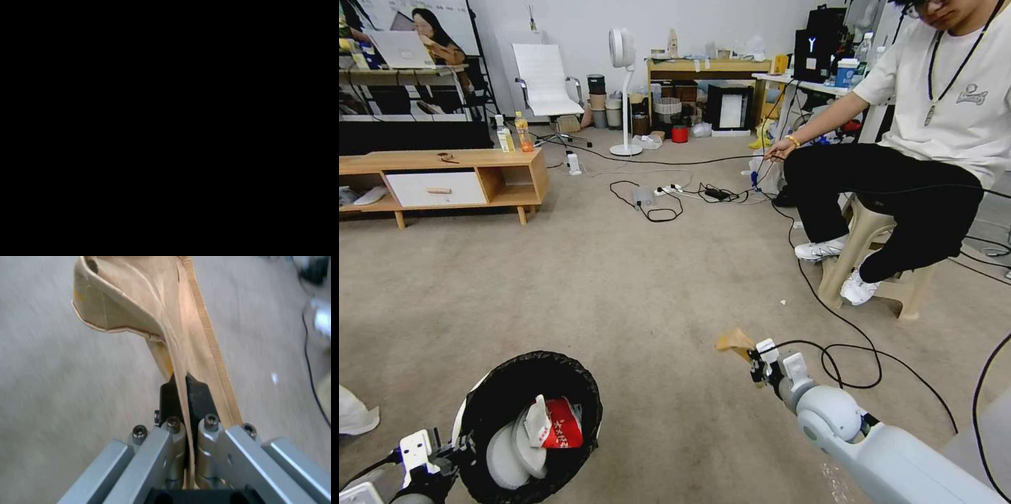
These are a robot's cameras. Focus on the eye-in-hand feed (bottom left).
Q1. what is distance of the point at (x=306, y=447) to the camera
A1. The camera is 0.536 meters from the point at (x=306, y=447).

